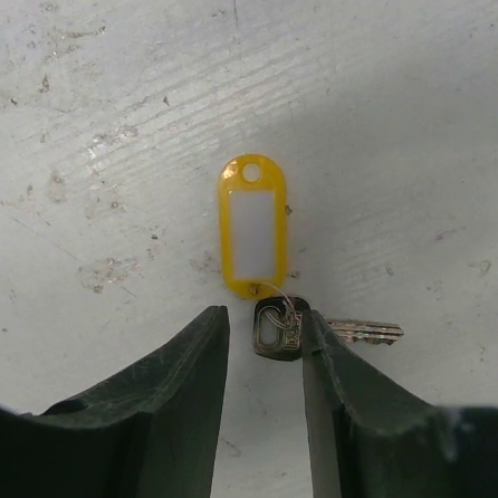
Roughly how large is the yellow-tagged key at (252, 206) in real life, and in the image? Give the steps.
Real size ≈ 4.9 cm
Edge pixels: (252, 154), (252, 298)
Size in the image = 298 − 154 = 144 px
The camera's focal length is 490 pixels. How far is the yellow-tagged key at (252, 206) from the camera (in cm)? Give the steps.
Depth = focal length × real size / size in the image = 490 × 4.9 / 144 = 16.7 cm
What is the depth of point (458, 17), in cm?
14.8
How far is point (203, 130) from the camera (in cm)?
15.6
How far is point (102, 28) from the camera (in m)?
0.15
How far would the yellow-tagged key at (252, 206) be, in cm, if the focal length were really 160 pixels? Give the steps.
Depth = focal length × real size / size in the image = 160 × 4.9 / 144 = 5.4 cm
